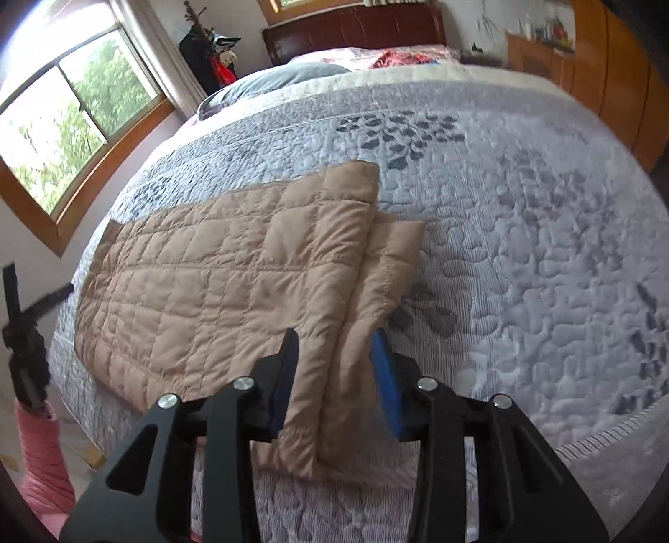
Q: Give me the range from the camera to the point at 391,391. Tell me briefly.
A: Its depth is about 3.1in.
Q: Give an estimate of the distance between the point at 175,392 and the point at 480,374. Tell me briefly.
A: Roughly 9.6in.
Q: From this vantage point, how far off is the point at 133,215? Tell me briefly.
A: I'd estimate 18.8in.
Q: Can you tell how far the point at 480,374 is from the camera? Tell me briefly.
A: Somewhere near 6.2in.
